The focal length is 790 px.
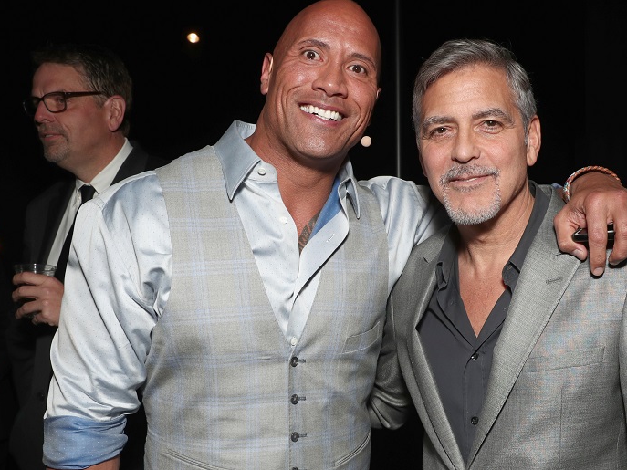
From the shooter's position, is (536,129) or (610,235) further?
(536,129)

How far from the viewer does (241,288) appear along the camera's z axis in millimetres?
1644

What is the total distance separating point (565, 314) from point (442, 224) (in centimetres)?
56

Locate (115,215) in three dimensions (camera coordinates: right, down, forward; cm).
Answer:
(-41, -4, 168)

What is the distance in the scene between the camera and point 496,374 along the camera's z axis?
60.7 inches

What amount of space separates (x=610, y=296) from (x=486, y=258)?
0.38 m

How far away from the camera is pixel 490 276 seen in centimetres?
180

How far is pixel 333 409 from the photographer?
170cm

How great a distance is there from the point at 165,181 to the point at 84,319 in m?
0.33

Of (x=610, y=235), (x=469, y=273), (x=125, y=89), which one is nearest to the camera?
(x=610, y=235)

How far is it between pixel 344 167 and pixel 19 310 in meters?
1.12

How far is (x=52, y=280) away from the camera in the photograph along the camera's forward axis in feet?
7.76

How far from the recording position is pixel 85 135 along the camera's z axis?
8.86 ft

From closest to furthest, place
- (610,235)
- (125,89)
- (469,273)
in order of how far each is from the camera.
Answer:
1. (610,235)
2. (469,273)
3. (125,89)

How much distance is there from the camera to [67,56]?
2824 millimetres

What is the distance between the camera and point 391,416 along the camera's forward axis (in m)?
2.04

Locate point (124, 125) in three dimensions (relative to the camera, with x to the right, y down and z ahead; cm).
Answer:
(-66, -39, 290)

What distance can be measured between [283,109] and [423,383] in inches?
27.3

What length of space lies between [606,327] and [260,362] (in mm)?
697

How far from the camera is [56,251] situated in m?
2.66

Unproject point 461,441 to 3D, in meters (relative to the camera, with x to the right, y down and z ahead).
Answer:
(0.31, 0.44, 1.65)

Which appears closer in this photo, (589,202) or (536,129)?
(589,202)

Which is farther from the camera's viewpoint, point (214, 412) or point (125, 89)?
point (125, 89)
